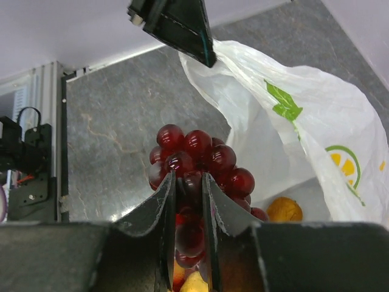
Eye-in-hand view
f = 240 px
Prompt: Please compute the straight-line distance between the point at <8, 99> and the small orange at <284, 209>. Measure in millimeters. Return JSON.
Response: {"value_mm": 771}

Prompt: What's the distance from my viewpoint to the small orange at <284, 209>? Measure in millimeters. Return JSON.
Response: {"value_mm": 369}

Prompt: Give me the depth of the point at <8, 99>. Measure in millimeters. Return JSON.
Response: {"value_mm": 671}

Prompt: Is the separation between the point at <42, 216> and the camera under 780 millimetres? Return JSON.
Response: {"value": true}

